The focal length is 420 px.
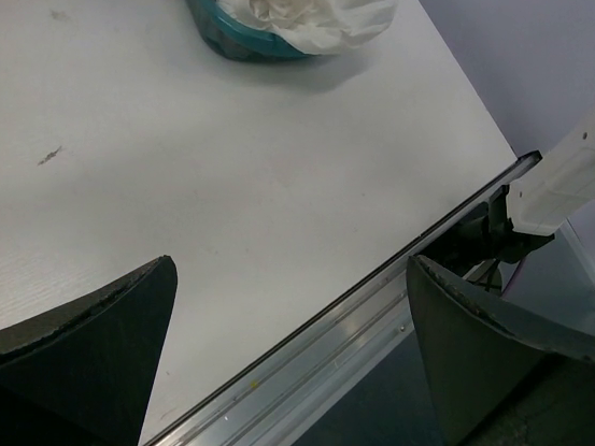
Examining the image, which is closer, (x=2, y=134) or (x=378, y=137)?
(x=2, y=134)

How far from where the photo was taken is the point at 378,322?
54.3 centimetres

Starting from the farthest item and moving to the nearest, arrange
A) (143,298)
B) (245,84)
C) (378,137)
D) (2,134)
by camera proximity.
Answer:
1. (378,137)
2. (245,84)
3. (2,134)
4. (143,298)

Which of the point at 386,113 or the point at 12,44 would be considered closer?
the point at 12,44

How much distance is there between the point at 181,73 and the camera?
51.8cm

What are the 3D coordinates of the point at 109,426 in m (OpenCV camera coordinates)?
(-0.045, 0.048, 0.101)

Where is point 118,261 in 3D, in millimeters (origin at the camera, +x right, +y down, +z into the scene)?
(-178, 39, 426)

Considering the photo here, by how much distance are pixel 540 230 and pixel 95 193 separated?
0.49 m

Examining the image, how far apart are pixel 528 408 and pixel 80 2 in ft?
1.91

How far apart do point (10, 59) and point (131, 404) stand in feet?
1.52

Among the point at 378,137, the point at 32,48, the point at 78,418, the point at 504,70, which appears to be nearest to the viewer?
the point at 78,418

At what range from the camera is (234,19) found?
1.550 feet

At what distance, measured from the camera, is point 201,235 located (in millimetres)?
472

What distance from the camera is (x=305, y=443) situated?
1.501ft

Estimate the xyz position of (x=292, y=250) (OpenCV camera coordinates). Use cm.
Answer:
(-0.6, 3.4, 51.7)

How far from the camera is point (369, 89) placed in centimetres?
65.9

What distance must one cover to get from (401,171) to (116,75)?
16.06 inches

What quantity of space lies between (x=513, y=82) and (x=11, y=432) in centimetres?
90.0

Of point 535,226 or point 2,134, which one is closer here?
point 2,134

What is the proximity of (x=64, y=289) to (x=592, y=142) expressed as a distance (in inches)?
19.75

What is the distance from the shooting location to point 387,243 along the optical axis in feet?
1.93

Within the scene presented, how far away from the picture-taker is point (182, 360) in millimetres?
427

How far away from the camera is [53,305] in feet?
1.28
